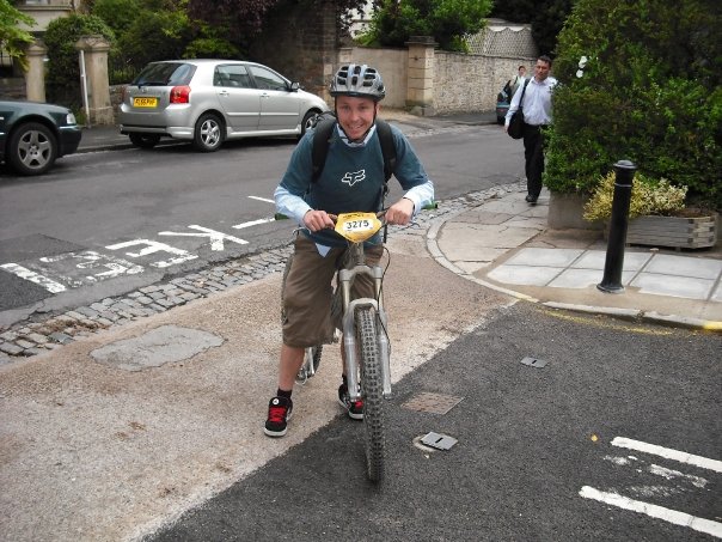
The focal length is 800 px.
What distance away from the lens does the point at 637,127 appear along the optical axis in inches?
337

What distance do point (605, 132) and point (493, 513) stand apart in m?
6.02

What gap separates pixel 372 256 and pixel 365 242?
0.13 meters

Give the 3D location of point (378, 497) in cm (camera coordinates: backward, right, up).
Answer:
(-379, 8, -106)

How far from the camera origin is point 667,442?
4383 millimetres

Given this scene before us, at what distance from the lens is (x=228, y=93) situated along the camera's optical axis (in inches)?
604

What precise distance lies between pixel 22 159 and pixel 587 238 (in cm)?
814

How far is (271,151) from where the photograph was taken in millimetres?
15672

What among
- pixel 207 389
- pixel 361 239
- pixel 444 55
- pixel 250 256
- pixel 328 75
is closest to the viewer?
pixel 361 239

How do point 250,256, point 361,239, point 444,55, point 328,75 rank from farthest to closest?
point 444,55
point 328,75
point 250,256
point 361,239

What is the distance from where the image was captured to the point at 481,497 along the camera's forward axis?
149 inches

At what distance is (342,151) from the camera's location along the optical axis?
4.02 metres

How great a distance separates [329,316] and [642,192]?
496 centimetres

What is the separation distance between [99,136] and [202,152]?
2802mm

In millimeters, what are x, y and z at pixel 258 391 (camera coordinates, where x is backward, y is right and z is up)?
(-4969, -631, -745)

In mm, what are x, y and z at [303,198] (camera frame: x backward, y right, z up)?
(-4180, -301, 379)

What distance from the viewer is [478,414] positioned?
4.69m

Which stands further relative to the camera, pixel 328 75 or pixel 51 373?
pixel 328 75

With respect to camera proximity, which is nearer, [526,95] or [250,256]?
[250,256]

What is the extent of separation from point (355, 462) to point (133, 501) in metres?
1.10

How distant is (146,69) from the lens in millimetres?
15445

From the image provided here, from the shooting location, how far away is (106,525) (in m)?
3.48

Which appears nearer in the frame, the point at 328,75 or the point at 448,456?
the point at 448,456
